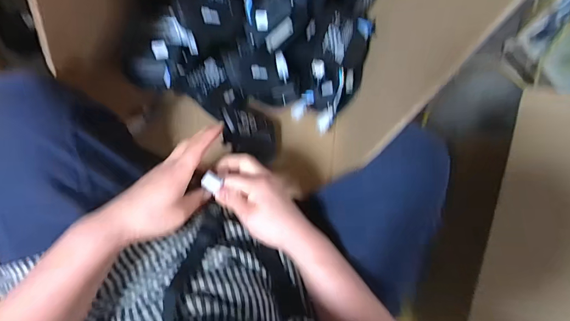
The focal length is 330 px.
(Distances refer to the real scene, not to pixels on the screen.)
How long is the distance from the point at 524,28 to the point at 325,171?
0.697 metres

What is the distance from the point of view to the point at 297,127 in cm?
63.1

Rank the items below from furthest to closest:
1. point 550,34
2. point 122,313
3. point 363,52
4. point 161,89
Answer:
point 550,34 → point 363,52 → point 161,89 → point 122,313

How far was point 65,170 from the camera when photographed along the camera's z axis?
1.192ft

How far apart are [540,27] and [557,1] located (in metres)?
0.099

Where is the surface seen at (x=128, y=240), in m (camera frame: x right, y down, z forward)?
(-0.157, 0.081, 0.337)

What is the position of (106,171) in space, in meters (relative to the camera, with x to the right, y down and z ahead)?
(-0.212, 0.013, 0.399)

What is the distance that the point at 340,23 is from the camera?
1.945 feet

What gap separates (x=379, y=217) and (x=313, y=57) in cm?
30.4

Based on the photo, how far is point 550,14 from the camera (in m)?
0.834

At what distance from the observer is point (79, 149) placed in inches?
14.72

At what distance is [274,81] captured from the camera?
633 millimetres

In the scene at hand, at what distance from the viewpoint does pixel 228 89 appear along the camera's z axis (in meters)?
0.607

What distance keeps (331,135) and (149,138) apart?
316 mm

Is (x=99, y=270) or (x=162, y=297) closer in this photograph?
(x=99, y=270)

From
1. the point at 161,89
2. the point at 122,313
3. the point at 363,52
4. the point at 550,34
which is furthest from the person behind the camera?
the point at 550,34

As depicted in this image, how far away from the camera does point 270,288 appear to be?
0.396 metres

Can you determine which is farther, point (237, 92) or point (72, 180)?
point (237, 92)

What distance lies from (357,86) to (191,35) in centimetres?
31.2

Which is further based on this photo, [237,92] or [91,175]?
[237,92]

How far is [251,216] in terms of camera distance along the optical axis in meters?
0.376

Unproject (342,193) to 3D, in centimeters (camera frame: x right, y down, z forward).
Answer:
(7.5, 4.2, 43.5)

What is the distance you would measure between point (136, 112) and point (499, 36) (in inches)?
37.13
